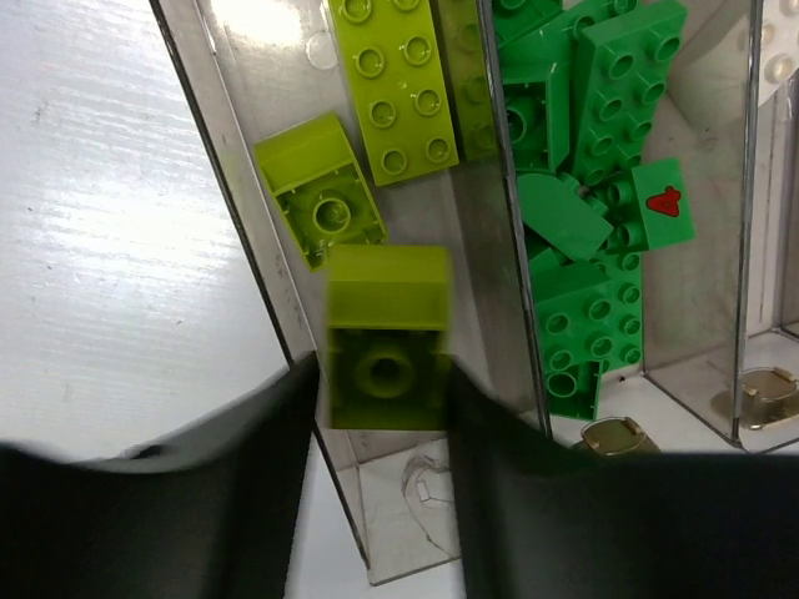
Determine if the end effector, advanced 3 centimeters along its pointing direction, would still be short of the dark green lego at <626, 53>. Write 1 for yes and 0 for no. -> 1
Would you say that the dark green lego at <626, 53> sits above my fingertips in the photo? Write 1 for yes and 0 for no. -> 1.
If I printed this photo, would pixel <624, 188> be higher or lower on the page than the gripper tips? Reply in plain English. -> In the photo, pixel <624, 188> appears higher than the gripper tips.
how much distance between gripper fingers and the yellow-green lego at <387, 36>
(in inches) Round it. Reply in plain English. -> Straight-line range from the fingertips to the yellow-green lego at <387, 36>: 4 inches.
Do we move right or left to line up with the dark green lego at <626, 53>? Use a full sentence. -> Compared with the jaws, the dark green lego at <626, 53> is off to the right.
